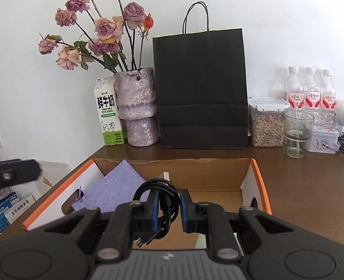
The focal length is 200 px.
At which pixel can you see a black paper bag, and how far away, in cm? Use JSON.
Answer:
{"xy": [200, 88], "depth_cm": 53.6}

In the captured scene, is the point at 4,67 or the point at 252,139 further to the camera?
the point at 4,67

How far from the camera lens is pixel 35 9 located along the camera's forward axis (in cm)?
67.8

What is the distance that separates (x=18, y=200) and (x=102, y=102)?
1400 millimetres

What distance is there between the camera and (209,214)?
0.086m

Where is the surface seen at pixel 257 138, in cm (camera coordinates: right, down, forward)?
(24.2, -0.5, 54.1)

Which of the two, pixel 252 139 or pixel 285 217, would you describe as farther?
pixel 252 139

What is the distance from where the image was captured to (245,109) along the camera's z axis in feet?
1.674

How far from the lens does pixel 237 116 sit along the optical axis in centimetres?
52.6

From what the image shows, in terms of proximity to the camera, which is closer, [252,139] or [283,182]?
[283,182]

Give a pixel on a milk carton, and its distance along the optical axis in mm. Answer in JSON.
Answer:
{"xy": [109, 112], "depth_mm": 657}

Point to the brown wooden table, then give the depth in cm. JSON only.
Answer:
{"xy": [318, 194], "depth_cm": 31.4}

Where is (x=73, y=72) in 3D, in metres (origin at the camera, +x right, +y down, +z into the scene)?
(-0.412, -0.286, 0.749)

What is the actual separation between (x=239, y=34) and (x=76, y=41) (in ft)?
1.543

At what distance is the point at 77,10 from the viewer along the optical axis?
40.3 centimetres

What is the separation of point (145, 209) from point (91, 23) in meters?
0.792

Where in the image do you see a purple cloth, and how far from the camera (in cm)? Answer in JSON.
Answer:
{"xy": [111, 188], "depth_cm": 36.7}

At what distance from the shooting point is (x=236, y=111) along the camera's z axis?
0.522 metres

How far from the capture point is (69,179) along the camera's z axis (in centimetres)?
34.3

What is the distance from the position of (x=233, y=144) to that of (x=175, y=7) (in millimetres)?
470

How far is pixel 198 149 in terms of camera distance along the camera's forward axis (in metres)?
0.588

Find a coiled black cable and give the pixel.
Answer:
[160,194]

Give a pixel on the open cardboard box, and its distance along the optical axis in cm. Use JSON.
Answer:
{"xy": [174, 174], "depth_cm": 39.0}
